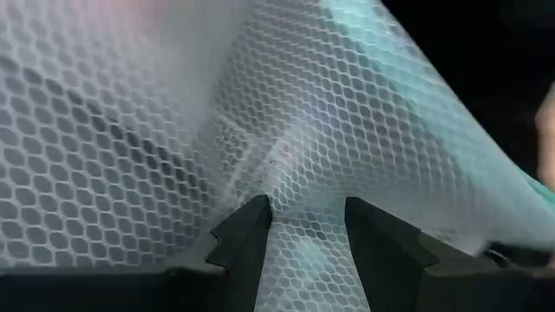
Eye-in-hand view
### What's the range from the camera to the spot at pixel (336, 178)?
~0.112 meters.

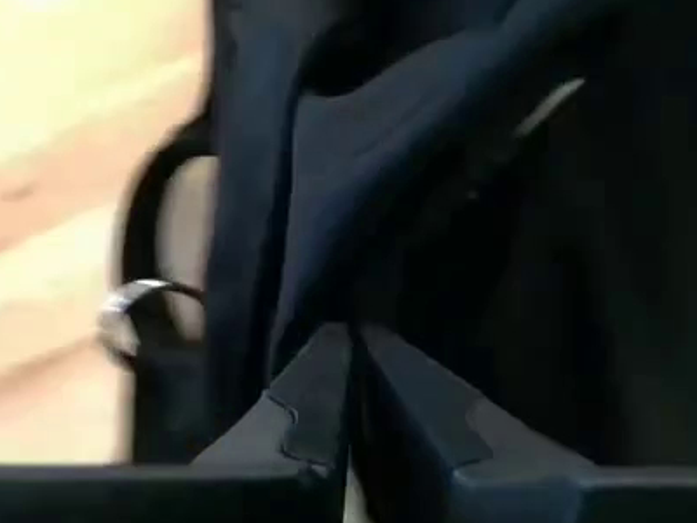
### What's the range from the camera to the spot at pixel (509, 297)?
~0.215 meters.

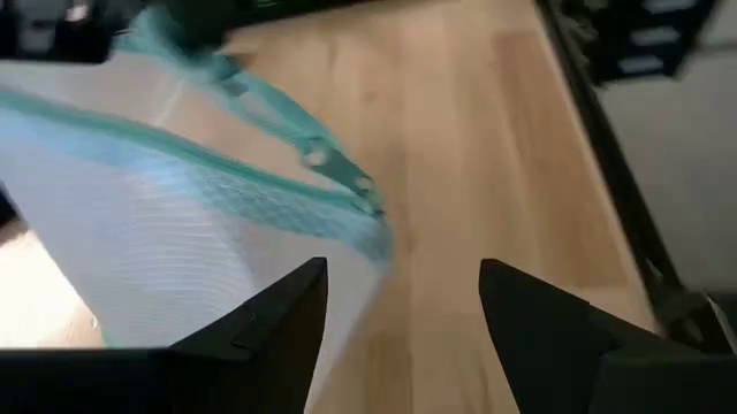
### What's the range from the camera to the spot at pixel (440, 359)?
~0.228 meters.

